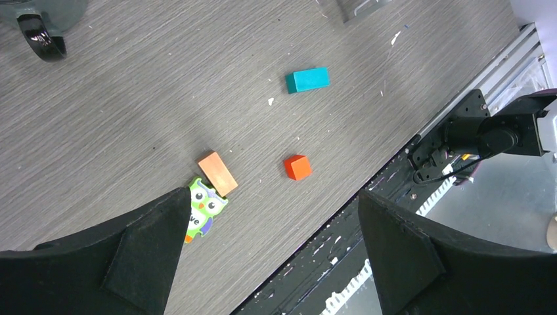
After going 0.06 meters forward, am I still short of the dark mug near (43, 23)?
Yes

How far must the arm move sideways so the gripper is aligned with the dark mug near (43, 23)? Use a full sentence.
To line the gripper up with the dark mug near (43, 23), it needs to move 176 millimeters to the left.

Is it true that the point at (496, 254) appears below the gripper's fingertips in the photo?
Yes.

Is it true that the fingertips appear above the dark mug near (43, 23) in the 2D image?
No.

